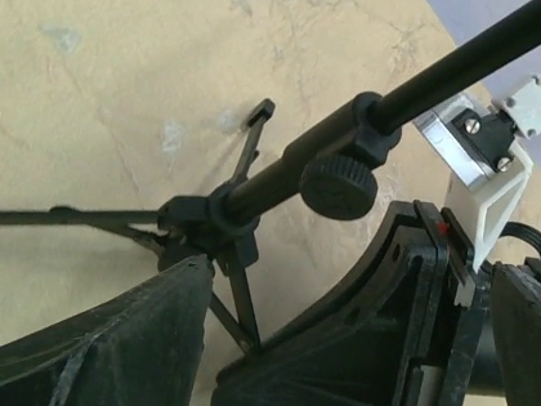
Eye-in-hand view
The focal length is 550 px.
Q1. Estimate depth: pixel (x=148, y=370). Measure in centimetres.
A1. 11 cm

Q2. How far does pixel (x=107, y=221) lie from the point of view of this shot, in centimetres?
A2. 26 cm

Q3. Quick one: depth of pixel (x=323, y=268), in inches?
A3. 13 in

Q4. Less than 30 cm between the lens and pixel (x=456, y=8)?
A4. nope

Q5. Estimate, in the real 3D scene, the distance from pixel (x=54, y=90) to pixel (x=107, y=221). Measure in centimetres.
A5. 7 cm

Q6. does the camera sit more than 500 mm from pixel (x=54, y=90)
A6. nope

